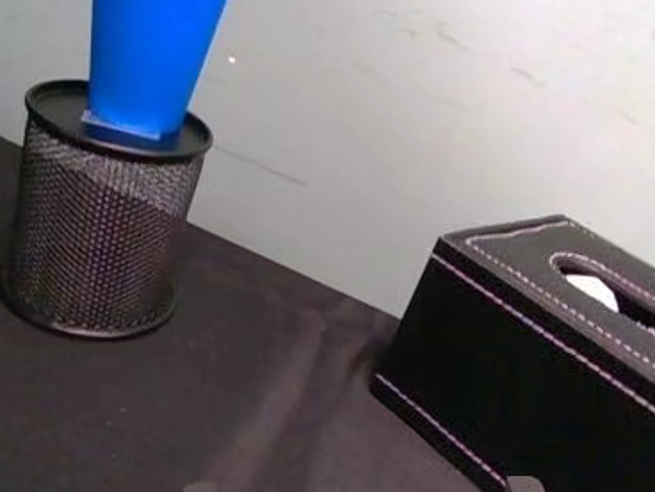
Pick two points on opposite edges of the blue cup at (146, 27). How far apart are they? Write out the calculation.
Actual size ≈ 5.2 cm
Endpoints: (93, 25), (214, 30)
Size in pixels = √((214 - 93)² + (30 - 25)²) = 121 px
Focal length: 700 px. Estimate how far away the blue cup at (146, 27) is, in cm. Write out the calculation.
Depth = focal length × actual size / size in pixels = 700 × 5.2 / 121 = 30.1 cm
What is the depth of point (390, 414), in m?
0.36
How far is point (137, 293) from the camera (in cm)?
33.2
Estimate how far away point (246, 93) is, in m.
0.70
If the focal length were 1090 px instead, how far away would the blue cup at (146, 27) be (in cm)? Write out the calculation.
Depth = focal length × actual size / size in pixels = 1090 × 5.2 / 121 = 46.8 cm
